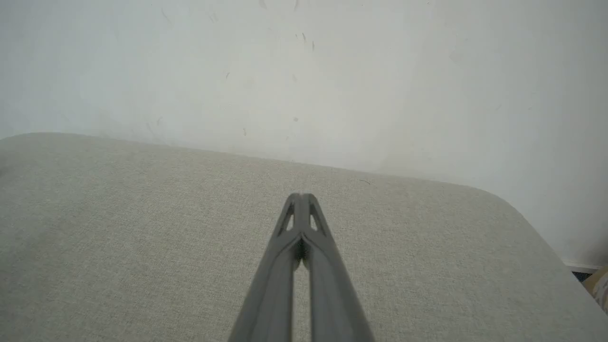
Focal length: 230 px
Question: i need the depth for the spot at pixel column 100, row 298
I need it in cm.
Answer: 20.5 centimeters.

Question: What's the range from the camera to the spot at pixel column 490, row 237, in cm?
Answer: Approximately 33.3 centimeters.

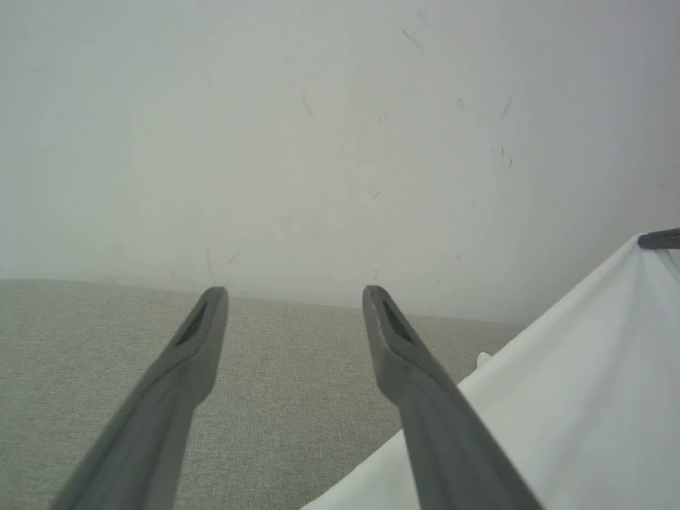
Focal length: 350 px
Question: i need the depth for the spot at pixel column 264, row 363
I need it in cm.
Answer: 30.4 centimeters.

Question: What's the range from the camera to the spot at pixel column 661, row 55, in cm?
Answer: Approximately 47.1 centimeters.

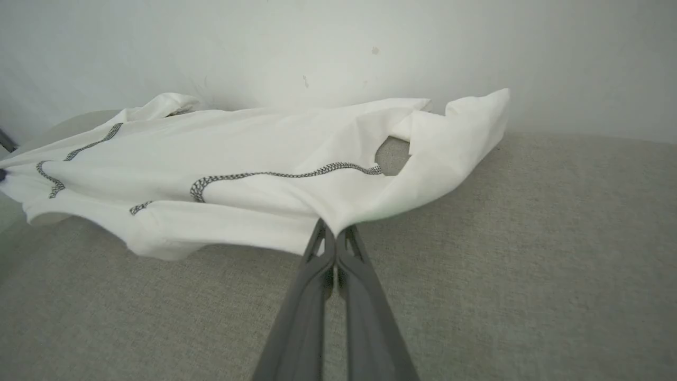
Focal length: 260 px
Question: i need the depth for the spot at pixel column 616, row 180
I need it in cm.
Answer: 24.7 centimeters.

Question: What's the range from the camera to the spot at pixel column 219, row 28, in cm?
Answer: Approximately 40.6 centimeters.

